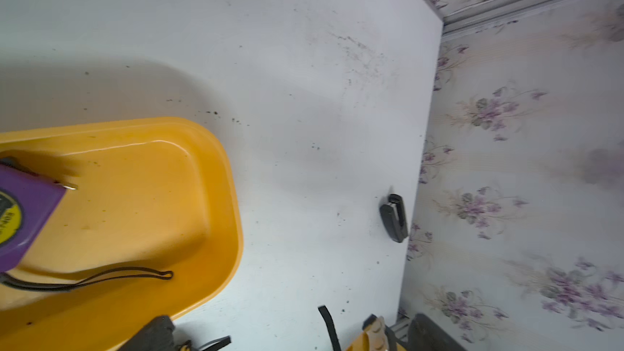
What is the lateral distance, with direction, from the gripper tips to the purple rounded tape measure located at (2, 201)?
left: 20.0 cm
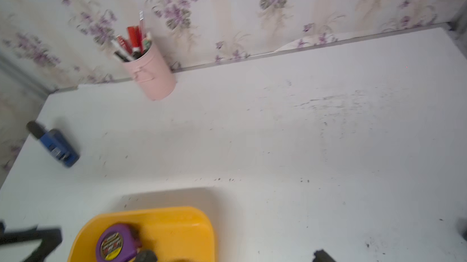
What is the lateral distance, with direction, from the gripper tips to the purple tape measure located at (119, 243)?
left: 19.5 cm
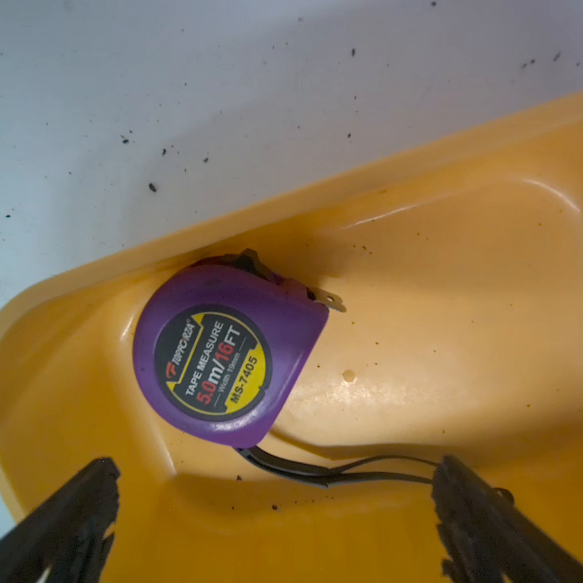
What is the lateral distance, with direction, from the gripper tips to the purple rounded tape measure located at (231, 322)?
left: 1.7 cm
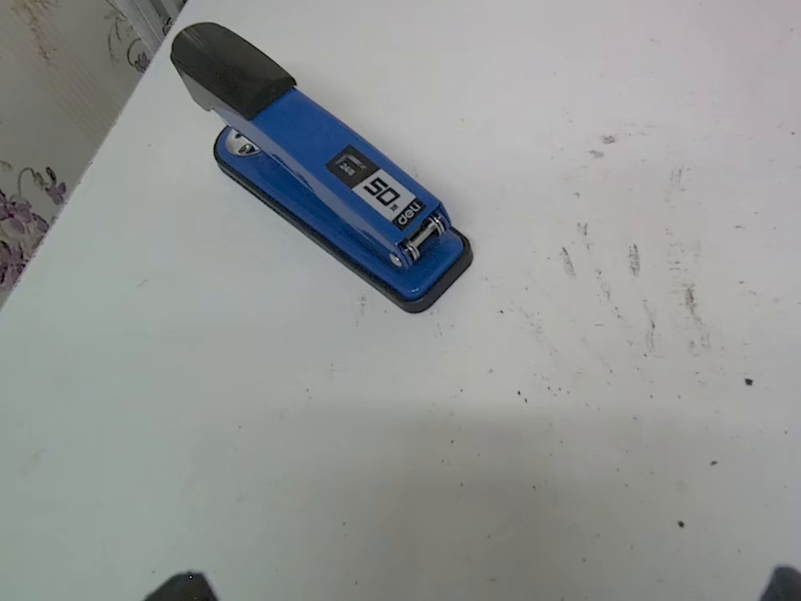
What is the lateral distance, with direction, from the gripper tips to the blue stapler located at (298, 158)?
left: 7.0 cm
